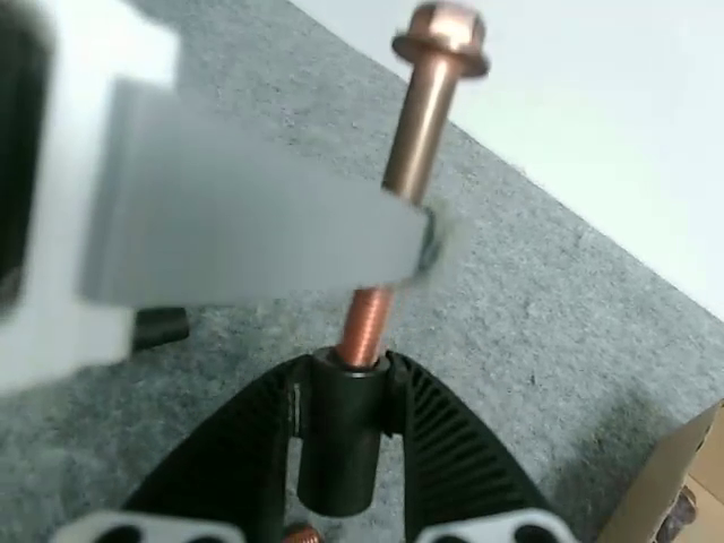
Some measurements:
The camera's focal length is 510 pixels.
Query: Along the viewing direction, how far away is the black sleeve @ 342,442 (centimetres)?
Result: Looks like 11.4 cm.
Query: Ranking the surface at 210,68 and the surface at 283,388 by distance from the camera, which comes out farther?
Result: The surface at 210,68, it's more distant.
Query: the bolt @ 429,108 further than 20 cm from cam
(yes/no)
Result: No
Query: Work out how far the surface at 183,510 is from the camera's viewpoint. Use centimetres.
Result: Depth: 7.5 cm.
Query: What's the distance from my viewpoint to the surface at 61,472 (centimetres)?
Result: I'd say 17.2 cm.
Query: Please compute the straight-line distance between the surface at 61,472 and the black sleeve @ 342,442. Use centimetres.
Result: My estimate is 11.7 cm.
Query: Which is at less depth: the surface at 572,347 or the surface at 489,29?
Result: The surface at 572,347, I think.
